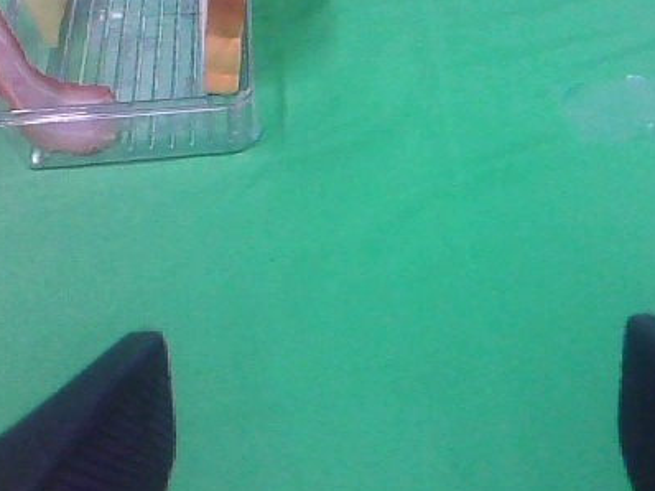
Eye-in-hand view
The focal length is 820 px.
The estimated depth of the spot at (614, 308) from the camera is 39 cm.
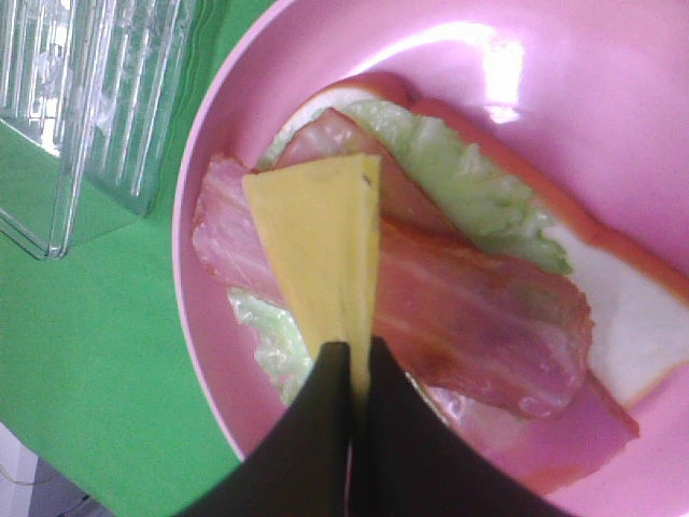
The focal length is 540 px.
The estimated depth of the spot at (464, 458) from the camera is 7 cm.
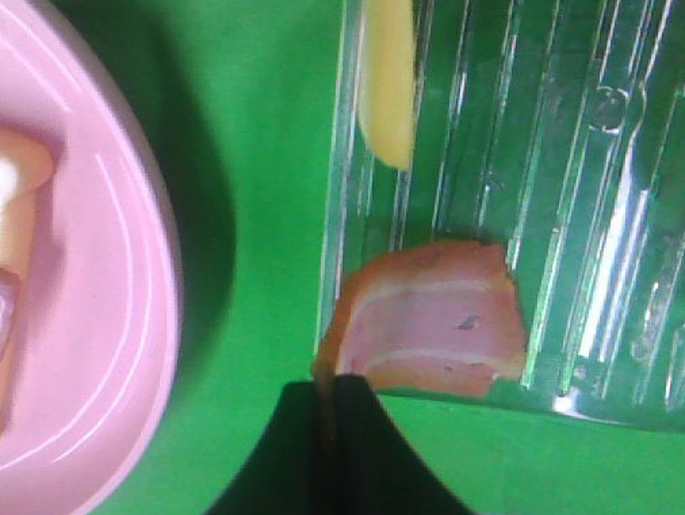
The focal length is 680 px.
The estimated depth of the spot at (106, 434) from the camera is 21 cm.
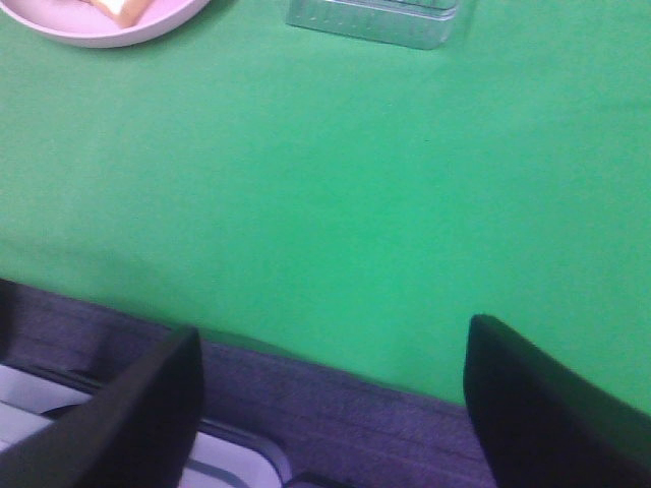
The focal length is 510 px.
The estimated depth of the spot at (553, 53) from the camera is 37 cm.
